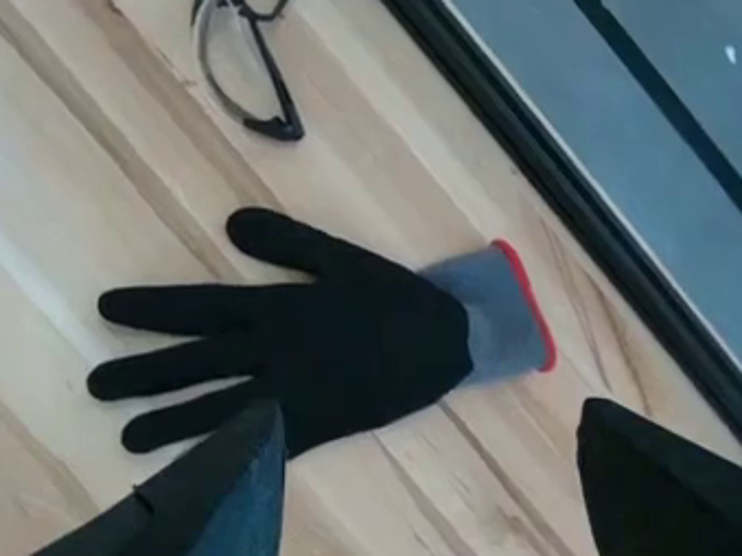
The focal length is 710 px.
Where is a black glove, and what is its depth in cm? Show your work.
Location: (357, 342)
Edges: (93, 392), (511, 249)
Size in the image = √((511 - 93)² + (392 - 249)²) = 442 px
Real size ≈ 23.4 cm
Depth = focal length × real size / size in the image = 710 × 23.4 / 442 = 37.6 cm
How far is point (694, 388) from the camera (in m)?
0.455
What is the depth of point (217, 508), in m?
0.071
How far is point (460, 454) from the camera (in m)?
0.392
